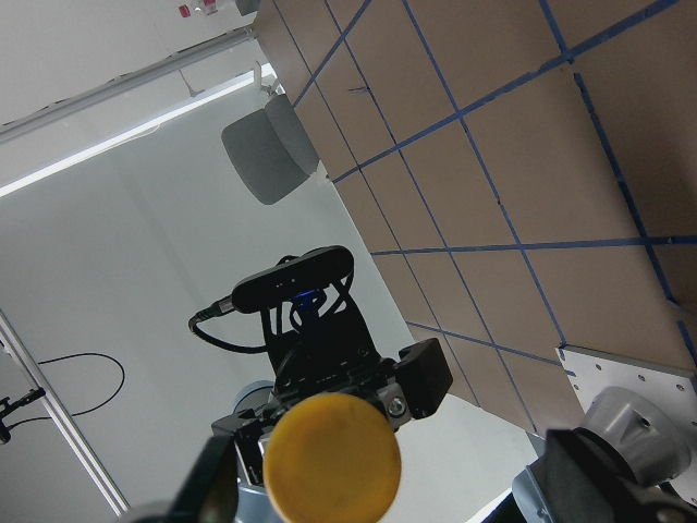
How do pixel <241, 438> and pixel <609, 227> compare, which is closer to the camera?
Pixel <241, 438>
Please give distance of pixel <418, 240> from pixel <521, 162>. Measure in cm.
45.3 centimetres
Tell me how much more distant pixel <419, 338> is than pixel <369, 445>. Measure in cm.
137.4 centimetres
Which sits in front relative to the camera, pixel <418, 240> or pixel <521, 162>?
Pixel <521, 162>
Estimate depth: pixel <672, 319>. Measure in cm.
63.8 centimetres
